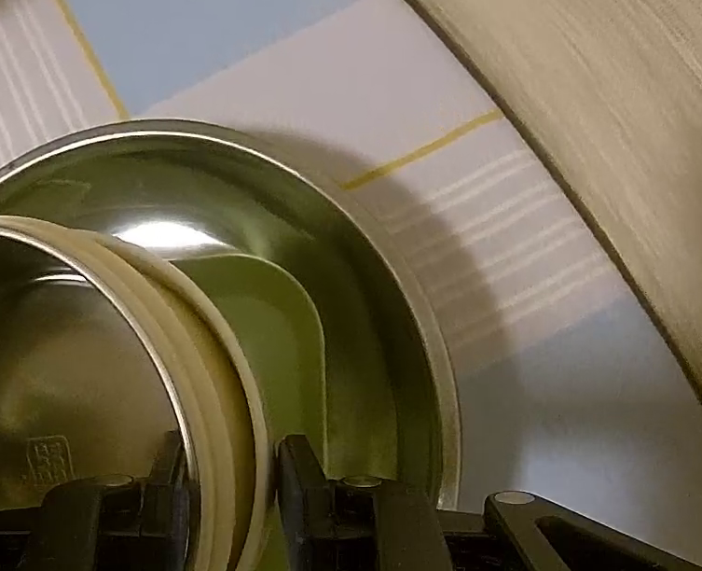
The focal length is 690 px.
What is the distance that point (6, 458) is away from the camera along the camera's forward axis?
0.159 metres

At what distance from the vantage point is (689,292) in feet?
0.643

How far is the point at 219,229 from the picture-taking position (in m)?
0.223

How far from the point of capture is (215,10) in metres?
0.276

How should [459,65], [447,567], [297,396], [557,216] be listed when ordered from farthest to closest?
[459,65]
[557,216]
[297,396]
[447,567]

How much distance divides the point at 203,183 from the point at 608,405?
0.149 meters

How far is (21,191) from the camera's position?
22.6cm

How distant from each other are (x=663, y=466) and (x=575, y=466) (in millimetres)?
30

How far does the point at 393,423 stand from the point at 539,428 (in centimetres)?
5.3

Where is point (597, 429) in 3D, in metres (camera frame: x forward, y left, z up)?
(0.210, -0.080, -0.045)

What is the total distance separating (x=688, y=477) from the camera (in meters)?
0.202

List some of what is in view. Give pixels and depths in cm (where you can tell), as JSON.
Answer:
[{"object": "pale green dish", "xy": [281, 327], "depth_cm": 21.6}, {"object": "large steel bowl", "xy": [383, 236]}]

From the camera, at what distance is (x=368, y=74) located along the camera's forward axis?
0.841 feet

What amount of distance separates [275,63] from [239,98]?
20 mm

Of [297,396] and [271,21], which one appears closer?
[297,396]

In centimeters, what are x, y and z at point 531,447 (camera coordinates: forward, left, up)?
(21.2, -5.8, -5.0)

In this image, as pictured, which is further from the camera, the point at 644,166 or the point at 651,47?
the point at 644,166

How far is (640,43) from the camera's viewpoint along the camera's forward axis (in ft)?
0.505
